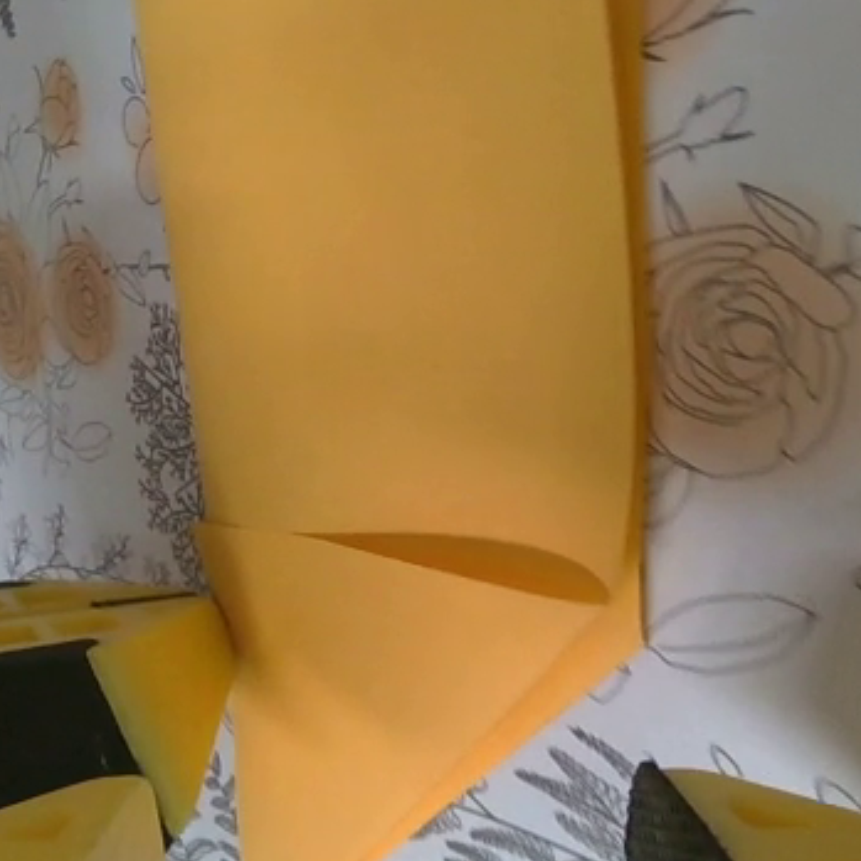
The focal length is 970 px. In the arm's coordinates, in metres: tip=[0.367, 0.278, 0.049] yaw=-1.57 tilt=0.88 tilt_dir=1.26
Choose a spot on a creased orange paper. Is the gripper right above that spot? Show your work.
Creased orange paper: pixel (395, 90)
Where the gripper would land: (623, 699)
Error right in the picture ~ -0.032 m
Error up in the picture ~ 0.073 m
Picture right, in the arm's axes = (cos(yaw), sin(yaw)) = (cos(-1.57), sin(-1.57)) = (0.001, -1.000)
Picture up, in the arm's axes = (-sin(yaw), cos(yaw)) = (1.000, 0.001)
Move = error right * picture right + error up * picture up = -0.032 * (0.001, -1.000) + 0.073 * (1.000, 0.001) = (0.073, 0.032) m
New position = tip + move = (0.367, 0.278) + (0.073, 0.032) = (0.440, 0.310) m
Length of the move = sqrt(0.073**2 + 0.032**2) = 0.080 m
Lined up (within 0.02 m)? 0.080 >= 0.02, so no
